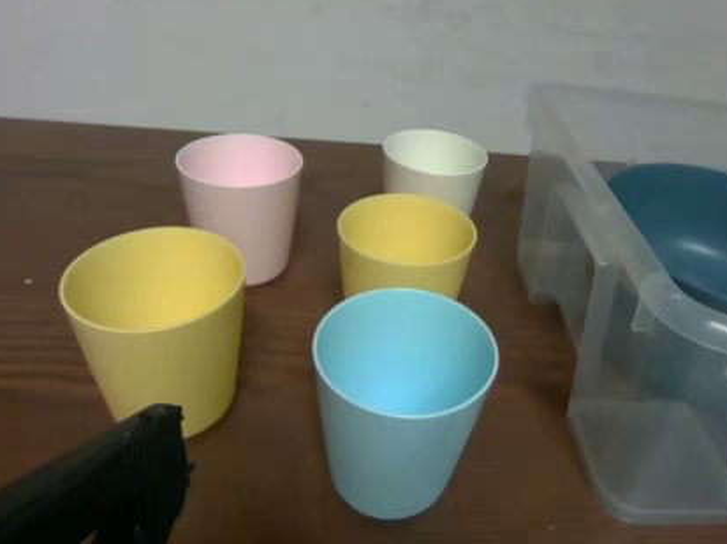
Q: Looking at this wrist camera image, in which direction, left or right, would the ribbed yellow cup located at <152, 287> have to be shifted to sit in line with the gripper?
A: right
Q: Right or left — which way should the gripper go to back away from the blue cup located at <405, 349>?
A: right
